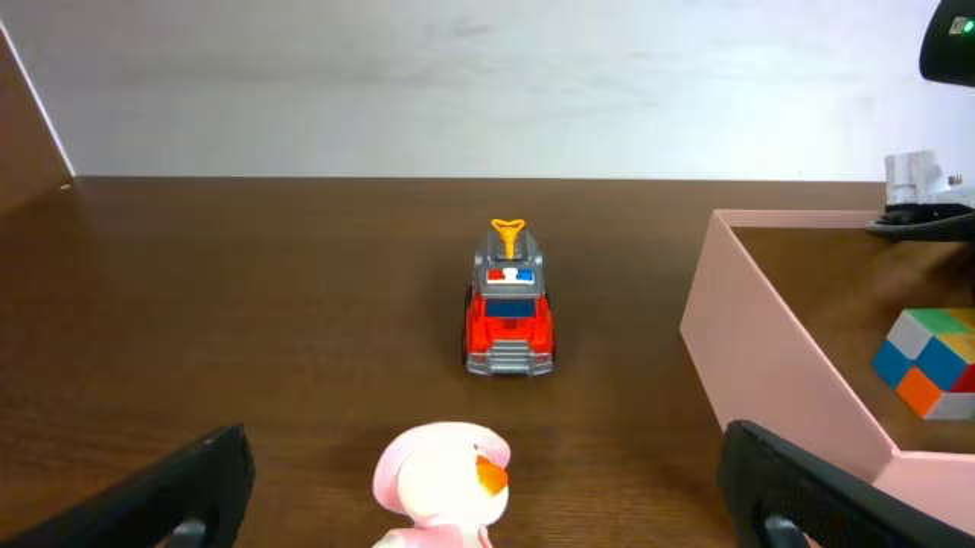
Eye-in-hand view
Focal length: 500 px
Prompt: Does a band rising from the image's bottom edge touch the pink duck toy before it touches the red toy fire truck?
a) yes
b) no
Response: a)

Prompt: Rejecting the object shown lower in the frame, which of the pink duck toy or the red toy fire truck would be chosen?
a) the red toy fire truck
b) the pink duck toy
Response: a)

